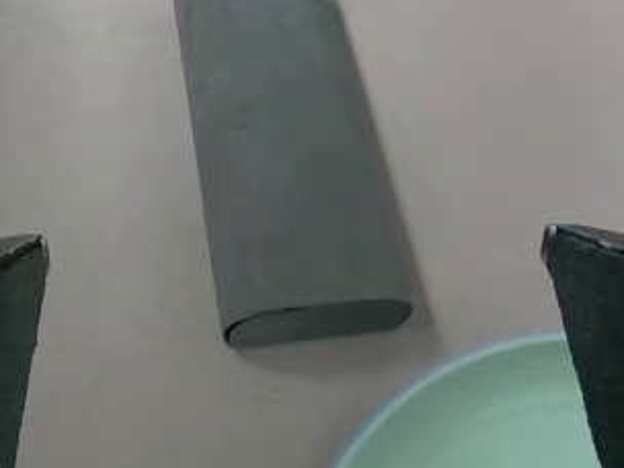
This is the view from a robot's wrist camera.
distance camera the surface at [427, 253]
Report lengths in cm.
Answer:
Looks like 26.1 centimetres.
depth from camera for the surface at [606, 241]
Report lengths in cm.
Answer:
I'd say 9.7 centimetres.
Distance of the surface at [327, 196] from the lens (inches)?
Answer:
About 9.8 inches.
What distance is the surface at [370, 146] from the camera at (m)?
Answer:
It's about 0.278 metres away.
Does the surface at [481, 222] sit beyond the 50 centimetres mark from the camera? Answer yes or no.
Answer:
no
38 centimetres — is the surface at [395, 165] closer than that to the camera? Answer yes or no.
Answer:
yes
